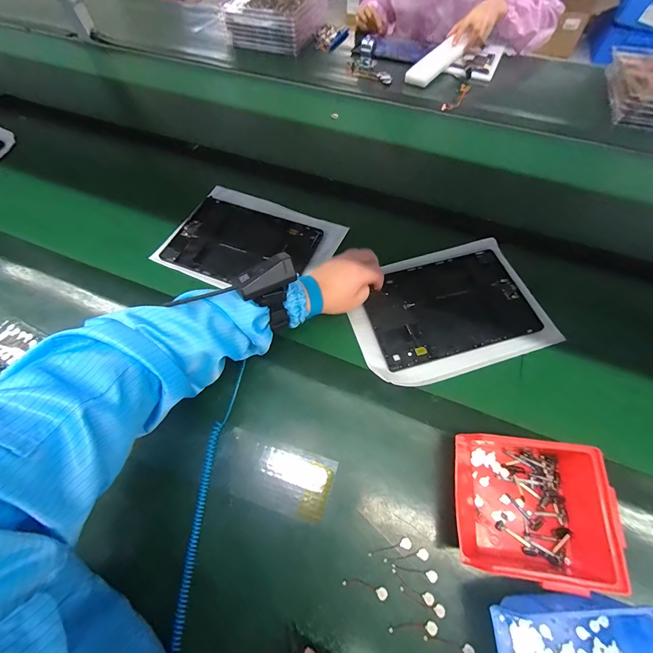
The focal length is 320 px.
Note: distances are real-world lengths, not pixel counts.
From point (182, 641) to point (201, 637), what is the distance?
1.8cm

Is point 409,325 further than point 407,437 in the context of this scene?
Yes

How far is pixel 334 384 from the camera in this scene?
42.2cm

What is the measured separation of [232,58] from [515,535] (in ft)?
3.999

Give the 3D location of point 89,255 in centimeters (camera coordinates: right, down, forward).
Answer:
(-42.9, -12.8, 57.6)

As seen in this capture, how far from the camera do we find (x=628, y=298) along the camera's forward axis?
2.174ft

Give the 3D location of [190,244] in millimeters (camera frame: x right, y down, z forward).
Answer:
(-234, -141, 549)

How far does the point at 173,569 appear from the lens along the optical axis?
34.1 cm

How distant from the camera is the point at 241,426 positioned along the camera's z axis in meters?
0.402

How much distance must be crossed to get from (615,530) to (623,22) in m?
2.582

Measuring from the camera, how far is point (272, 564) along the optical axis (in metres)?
0.341

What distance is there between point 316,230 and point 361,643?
53.7 cm

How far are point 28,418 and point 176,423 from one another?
206 mm

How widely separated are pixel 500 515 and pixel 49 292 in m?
0.696

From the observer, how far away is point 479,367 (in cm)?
44.0

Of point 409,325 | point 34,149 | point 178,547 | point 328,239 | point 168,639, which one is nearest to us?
point 168,639

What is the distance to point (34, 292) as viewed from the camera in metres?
0.500

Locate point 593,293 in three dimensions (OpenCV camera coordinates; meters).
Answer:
(0.572, -0.070, 0.682)

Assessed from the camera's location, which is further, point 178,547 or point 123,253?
point 123,253

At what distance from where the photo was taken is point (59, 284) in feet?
1.676

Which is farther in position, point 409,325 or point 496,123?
point 496,123

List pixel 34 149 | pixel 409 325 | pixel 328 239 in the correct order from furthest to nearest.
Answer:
1. pixel 34 149
2. pixel 328 239
3. pixel 409 325

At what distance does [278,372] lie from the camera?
42.4cm
